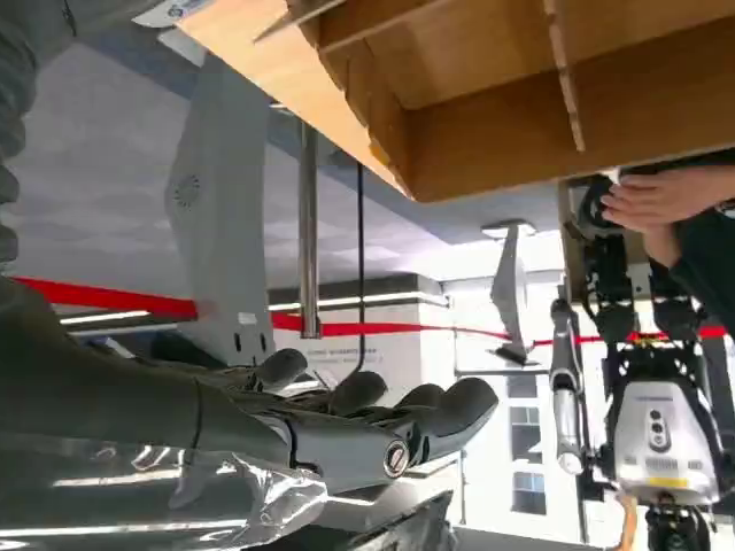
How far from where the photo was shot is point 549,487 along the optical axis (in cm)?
552.6

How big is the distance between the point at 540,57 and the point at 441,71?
52 millimetres

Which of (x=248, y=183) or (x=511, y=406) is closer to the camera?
(x=248, y=183)

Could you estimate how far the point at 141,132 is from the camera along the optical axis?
81.16 inches

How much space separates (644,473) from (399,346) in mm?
4013

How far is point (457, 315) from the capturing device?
6.108 metres

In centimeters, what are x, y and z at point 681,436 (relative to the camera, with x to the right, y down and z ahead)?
(98.7, 50.8, 158.6)

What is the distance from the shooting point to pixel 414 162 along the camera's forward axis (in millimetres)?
303

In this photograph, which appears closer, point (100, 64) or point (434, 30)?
point (434, 30)

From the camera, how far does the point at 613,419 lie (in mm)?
1716

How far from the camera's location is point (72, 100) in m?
1.773

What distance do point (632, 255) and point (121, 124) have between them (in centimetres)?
207.6

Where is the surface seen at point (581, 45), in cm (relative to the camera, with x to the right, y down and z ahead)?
(10.9, -11.8, 25.7)

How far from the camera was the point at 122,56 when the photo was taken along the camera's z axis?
154.2 centimetres

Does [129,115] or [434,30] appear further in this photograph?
[129,115]

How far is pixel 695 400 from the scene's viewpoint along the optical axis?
5.298 ft

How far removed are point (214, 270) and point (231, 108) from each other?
0.445 meters
